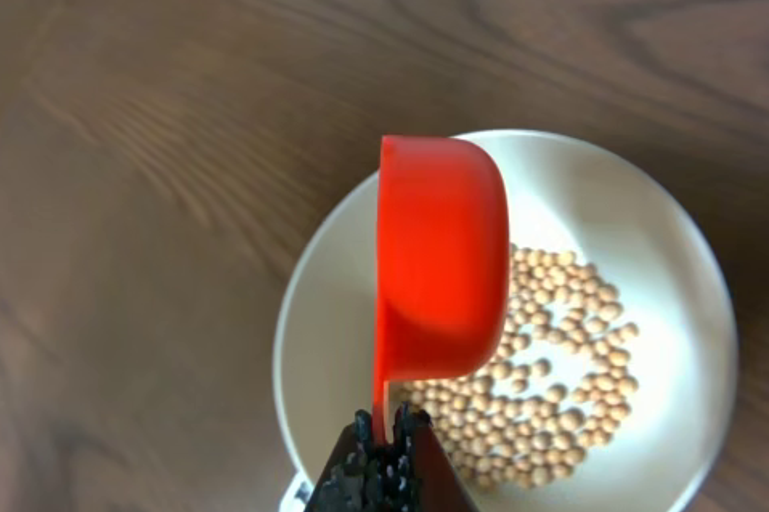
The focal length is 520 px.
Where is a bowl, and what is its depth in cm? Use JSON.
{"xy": [589, 207], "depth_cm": 20.5}
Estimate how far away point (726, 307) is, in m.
0.15
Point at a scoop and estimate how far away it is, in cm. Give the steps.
Location: (443, 217)
Endpoints: (377, 289), (505, 292)
Size in pixels = √((505 - 377)² + (292 - 289)²) = 128 px
Actual size ≈ 2.4 cm
Depth = focal length × actual size / size in pixels = 520 × 2.4 / 128 = 9.8 cm
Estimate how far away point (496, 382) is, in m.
0.24
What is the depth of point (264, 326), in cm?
36.8
